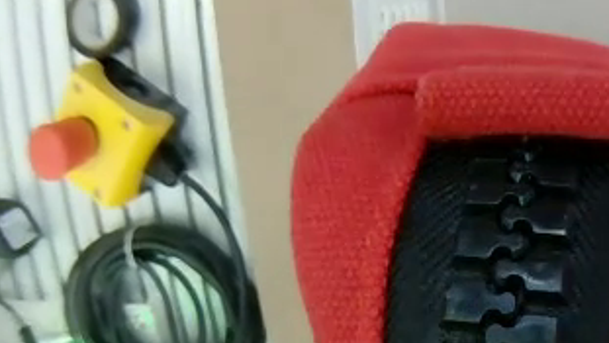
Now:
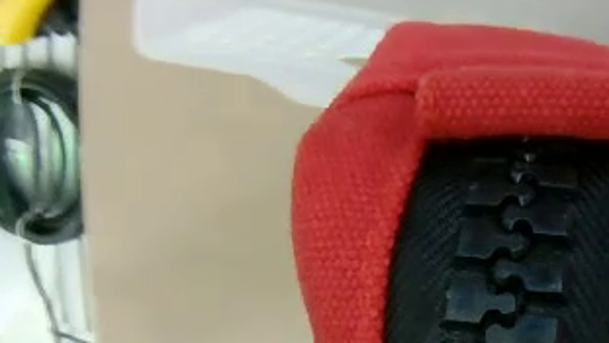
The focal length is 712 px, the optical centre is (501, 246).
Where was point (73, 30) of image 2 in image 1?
[183, 178]
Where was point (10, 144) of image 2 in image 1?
[131, 309]
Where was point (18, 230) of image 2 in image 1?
out of view
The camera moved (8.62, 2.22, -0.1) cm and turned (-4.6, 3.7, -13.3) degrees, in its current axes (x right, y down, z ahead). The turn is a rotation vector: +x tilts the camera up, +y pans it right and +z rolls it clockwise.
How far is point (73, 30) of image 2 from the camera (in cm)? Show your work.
Match in image 1: (183, 178)
Lens distortion: too large to triangulate
Depth by eye ≈ 44.6 cm
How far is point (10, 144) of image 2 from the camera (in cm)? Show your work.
Match in image 1: (131, 309)
Lens distortion: too large to triangulate
Depth by eye ≈ 49.3 cm
